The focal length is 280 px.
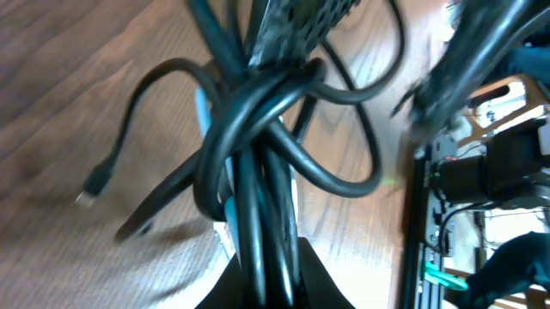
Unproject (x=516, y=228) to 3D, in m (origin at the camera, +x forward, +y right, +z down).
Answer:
(2.422, 2.106, 0.648)

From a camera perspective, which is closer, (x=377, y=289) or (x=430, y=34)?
(x=377, y=289)

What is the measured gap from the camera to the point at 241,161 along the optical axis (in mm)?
68

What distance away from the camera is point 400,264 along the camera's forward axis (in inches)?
14.32

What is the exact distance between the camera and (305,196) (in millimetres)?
304

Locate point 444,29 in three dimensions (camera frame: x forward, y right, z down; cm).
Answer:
(65.0, 39.5, -29.5)

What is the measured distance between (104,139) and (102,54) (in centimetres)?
7.3

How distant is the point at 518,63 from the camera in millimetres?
1376

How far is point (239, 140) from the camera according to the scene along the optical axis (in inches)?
2.60

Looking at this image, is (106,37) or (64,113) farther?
(106,37)

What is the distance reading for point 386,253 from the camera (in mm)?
354

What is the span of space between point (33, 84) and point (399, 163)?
425 millimetres

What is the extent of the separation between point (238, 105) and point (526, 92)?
78.77 inches

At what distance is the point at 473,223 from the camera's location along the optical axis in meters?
2.282

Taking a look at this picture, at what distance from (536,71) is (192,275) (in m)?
1.822

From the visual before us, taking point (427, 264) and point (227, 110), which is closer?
point (227, 110)

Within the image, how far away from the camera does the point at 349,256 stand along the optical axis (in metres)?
0.319
